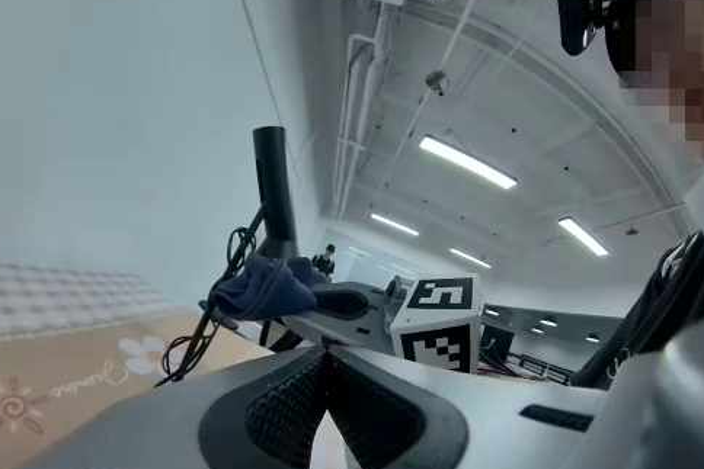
How long is the cloth located at (272, 288) in actual size? No need to be exact. My estimate is 93 mm.
Before I do anything, I need to know how wide the cloth located at (272, 288) is. No need to be exact. Best guess: 59 mm.
Let me know the depth of the cloth located at (272, 288). No need to be exact. Looks like 206 mm.
